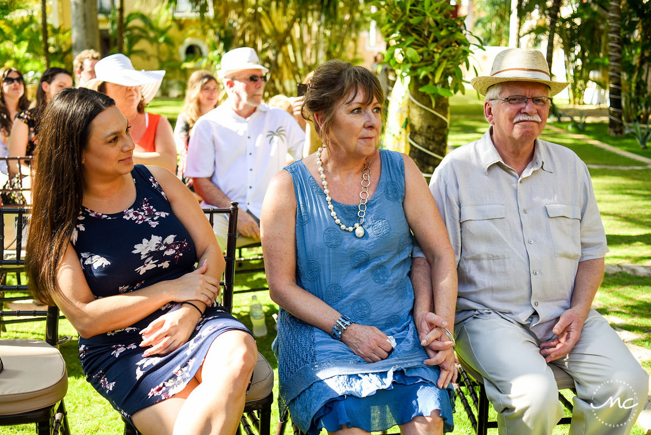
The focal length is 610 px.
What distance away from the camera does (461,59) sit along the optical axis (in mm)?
3944

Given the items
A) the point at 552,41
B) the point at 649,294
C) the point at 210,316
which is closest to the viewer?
the point at 210,316

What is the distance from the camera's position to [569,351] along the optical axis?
2.49m

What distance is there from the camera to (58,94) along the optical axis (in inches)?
94.8

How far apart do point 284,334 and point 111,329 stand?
68cm

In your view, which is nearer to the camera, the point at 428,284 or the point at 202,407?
the point at 202,407

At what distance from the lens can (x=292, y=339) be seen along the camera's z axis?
2447mm

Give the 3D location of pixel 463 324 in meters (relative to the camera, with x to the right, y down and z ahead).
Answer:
(0.60, 0.47, 2.66)

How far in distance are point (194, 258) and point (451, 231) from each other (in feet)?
3.66

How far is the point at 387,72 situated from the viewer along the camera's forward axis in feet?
26.8

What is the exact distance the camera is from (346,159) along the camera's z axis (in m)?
2.55

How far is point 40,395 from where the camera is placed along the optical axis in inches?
83.1

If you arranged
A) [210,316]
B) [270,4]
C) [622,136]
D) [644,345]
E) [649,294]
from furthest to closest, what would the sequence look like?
[622,136] > [270,4] > [649,294] > [644,345] > [210,316]

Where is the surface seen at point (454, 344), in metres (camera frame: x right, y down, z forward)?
(0.54, 0.53, 2.54)

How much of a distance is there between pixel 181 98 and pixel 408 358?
27.5m

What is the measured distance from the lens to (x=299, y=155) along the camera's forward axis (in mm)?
4959

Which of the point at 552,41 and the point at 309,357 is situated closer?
the point at 309,357

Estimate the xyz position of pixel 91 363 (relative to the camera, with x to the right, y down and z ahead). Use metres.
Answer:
(-0.90, 0.56, 2.34)

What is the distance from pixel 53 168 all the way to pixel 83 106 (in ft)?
0.88

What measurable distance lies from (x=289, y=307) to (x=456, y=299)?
0.68 metres

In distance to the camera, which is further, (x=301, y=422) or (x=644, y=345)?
(x=644, y=345)

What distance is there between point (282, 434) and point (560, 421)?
118cm

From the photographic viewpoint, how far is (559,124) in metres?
18.6
